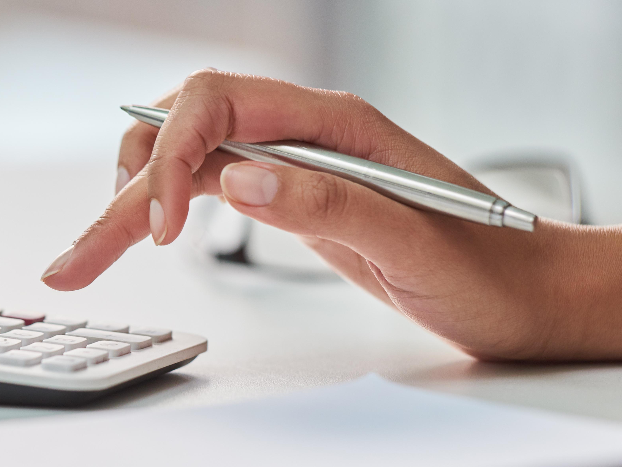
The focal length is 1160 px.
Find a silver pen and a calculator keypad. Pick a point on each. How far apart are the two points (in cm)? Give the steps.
Silver pen: pixel (372, 176), depth ~ 37.4 cm
Calculator keypad: pixel (0, 337), depth ~ 36.0 cm
Difference across the image ~ 12.8 cm
Depth difference = 37.4 - 36.0 = 1.4 cm
Straight-line distance = sqrt(difference across the image**2 + depth difference**2) = sqrt(12.8**2 + 1.4**2) = 12.9 cm
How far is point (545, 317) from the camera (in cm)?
39.4
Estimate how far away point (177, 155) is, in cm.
40.9
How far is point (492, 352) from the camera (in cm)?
40.0
